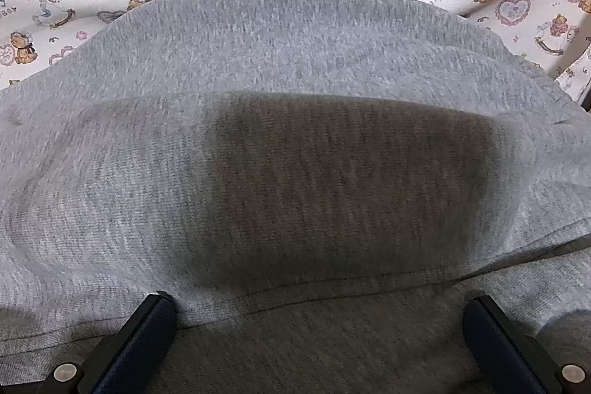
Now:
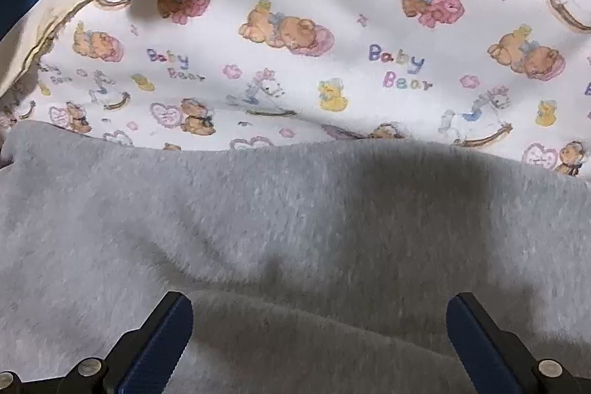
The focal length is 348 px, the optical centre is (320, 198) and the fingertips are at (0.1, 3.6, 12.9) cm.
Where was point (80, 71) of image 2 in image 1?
out of view
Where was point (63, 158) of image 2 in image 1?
out of view
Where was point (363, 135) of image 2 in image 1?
[123, 11]
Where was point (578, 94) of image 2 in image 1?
out of view
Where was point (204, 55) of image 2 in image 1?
out of view
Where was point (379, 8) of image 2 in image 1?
out of view
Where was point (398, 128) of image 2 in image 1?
out of view
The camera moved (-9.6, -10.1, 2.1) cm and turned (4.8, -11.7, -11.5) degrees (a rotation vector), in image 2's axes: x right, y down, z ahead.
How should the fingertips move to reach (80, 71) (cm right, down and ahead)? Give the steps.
In image 1: out of view, so can't triangulate
Depth: about 20.2 cm
Right of the camera: about -18.0 cm
Down from the camera: about -9.6 cm
Offset = (right, down, depth) - fingertips = (-18.0, -9.6, 20.2) - (0.1, 3.6, 12.9) = (-18.1, -13.2, 7.3) cm
If I closed now, would that point be between the fingertips? no
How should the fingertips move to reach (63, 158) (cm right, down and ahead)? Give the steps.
In image 1: out of view, so can't triangulate
Depth: about 24.7 cm
Right of the camera: about -23.0 cm
Down from the camera: about -3.6 cm
Offset = (right, down, depth) - fingertips = (-23.0, -3.6, 24.7) - (0.1, 3.6, 12.9) = (-23.1, -7.2, 11.8) cm
If I closed now, would that point be between the fingertips? no
